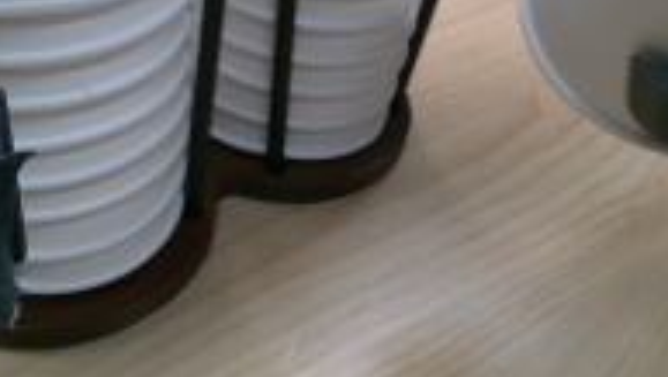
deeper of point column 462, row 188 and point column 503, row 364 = point column 462, row 188
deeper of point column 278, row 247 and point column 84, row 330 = point column 278, row 247
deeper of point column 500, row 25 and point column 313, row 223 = point column 500, row 25
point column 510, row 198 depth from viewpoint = 300mm
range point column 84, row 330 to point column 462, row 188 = 152mm
